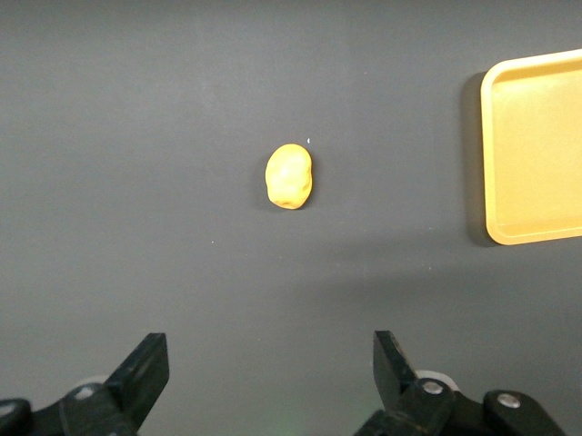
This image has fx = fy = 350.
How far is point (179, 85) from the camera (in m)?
0.516
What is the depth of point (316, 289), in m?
0.572
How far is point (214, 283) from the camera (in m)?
0.573
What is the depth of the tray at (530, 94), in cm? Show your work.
Actual span ≈ 26.2 cm
Edges: (531, 57), (531, 242)
Span in pixels = 242 - 57 = 185 px
Depth = focal length · actual span / span in pixels = 350 · 26.2 / 185 = 49.6 cm
